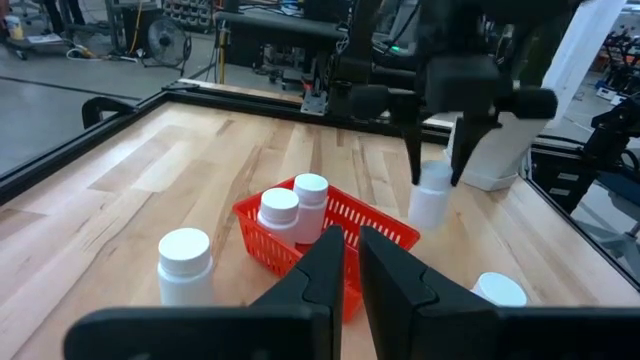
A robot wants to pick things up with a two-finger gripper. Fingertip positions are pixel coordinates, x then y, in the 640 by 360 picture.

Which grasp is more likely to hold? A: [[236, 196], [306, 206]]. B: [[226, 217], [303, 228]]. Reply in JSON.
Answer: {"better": "B", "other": "misses"}

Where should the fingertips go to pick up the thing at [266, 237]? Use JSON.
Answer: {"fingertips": [[229, 210], [302, 242]]}

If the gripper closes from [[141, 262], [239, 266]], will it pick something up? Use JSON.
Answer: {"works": true}

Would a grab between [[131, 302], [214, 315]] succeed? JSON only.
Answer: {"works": false, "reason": "misses"}

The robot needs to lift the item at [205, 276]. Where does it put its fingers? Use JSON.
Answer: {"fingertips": [[143, 280], [225, 267]]}

